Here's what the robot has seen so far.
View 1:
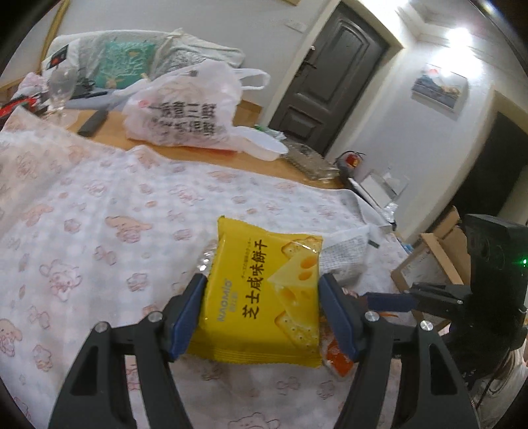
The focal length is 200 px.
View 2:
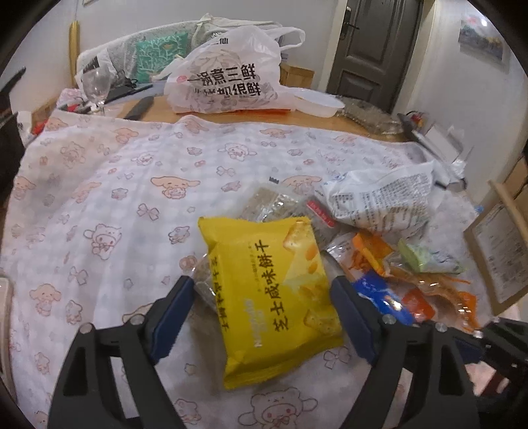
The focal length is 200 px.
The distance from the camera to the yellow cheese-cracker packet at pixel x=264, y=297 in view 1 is 11 cm.
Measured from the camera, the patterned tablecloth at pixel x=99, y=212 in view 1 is 16 cm away.
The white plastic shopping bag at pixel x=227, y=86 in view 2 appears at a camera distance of 27 cm.
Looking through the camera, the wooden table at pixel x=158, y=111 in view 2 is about 33 cm away.
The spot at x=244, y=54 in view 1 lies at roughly 110 cm from the camera.
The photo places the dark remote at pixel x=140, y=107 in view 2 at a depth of 33 cm.
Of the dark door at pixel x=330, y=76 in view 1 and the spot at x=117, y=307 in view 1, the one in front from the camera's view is the spot at x=117, y=307 in view 1.
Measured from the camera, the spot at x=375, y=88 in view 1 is 162 cm away.
